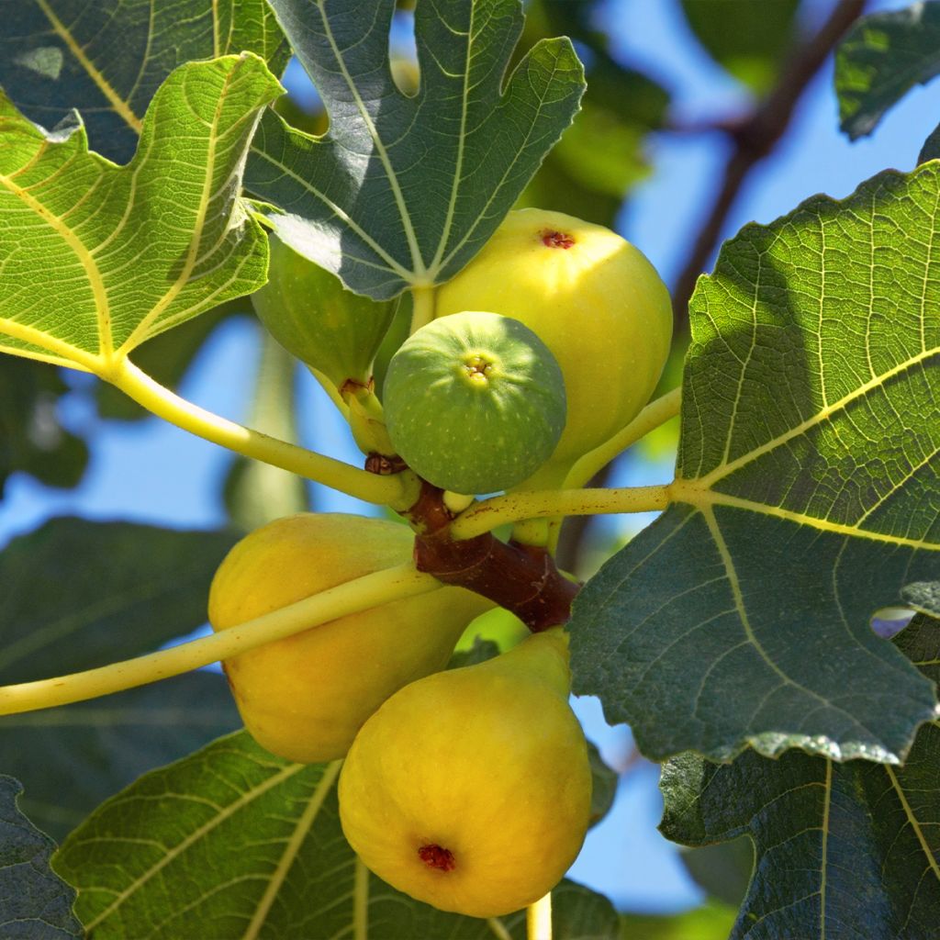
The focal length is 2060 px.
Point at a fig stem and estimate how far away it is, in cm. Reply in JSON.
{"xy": [258, 441], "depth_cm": 39.4}
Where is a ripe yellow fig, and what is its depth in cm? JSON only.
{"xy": [472, 783], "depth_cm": 38.2}
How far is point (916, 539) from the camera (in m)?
0.380
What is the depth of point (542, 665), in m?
0.407
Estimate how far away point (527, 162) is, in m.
0.420
